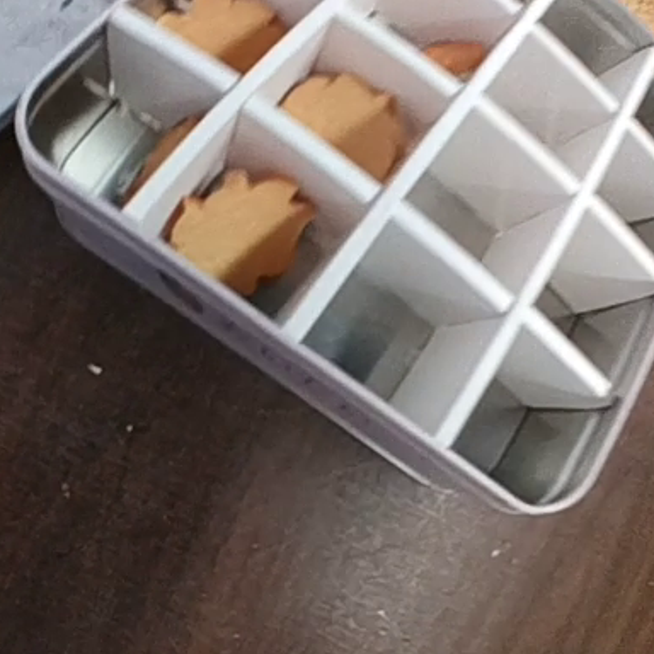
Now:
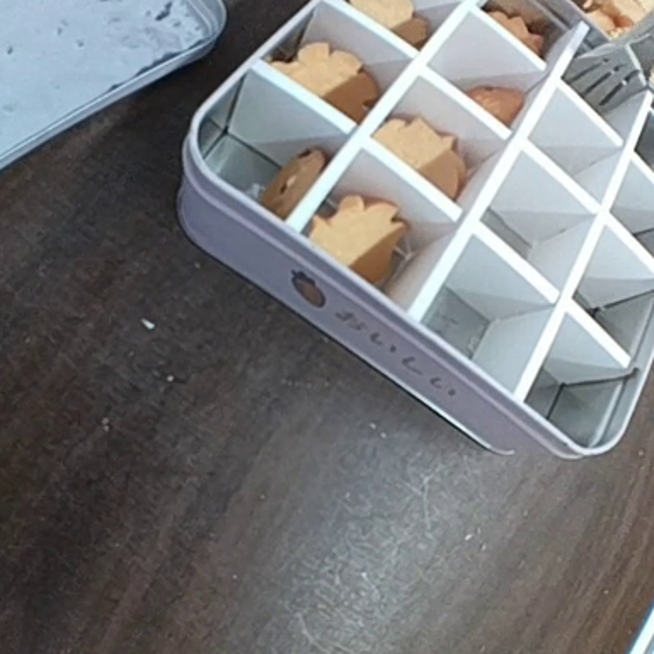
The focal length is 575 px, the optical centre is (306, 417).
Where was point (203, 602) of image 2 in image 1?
out of view
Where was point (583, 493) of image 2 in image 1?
[620, 481]
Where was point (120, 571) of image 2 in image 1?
[110, 645]
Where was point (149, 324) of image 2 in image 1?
[96, 369]
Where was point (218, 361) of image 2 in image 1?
[182, 400]
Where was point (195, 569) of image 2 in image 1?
[191, 634]
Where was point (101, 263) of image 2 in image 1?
[31, 306]
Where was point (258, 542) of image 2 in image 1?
[256, 596]
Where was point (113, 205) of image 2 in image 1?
[35, 235]
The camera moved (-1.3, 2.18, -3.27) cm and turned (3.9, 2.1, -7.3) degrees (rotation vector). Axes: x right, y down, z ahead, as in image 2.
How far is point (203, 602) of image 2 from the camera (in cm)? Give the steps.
Match in image 1: out of view, so can't triangulate
Depth by eye ~ 20.5 cm
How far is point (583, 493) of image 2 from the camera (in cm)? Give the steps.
Match in image 1: (620, 481)
Lens distortion: too large to triangulate
Depth by eye ~ 25.0 cm
